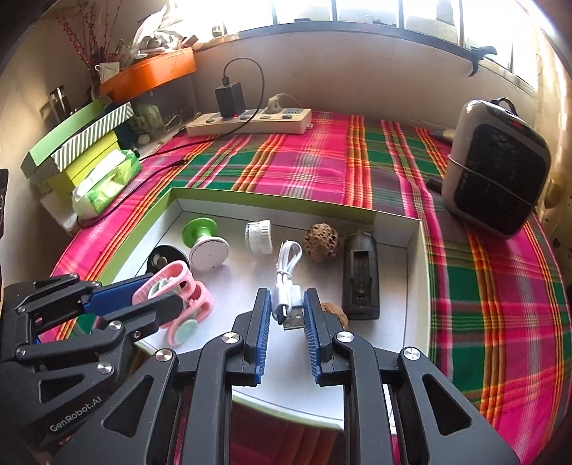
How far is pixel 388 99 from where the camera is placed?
1.176 ft

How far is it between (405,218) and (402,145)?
0.764 ft

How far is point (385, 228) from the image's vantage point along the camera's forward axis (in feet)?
0.531

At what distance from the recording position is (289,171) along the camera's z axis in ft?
0.858

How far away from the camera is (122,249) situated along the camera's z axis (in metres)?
0.160

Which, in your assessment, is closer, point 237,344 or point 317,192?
point 237,344

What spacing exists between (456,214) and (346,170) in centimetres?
14.3

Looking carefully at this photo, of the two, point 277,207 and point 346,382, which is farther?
point 277,207

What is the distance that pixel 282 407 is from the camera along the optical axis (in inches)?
4.18

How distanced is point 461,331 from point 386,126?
14.98 inches

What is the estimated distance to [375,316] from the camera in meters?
0.125

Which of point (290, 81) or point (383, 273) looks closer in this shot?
point (383, 273)

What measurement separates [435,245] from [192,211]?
25.2 centimetres

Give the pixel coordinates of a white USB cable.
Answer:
(286, 286)

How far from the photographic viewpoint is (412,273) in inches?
5.71

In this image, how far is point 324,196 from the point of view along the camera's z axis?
0.225 meters

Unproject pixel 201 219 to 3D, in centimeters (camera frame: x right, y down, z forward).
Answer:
(-6.8, -1.7, 17.3)

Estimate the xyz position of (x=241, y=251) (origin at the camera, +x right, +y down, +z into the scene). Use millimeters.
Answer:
(-37, 10, 187)
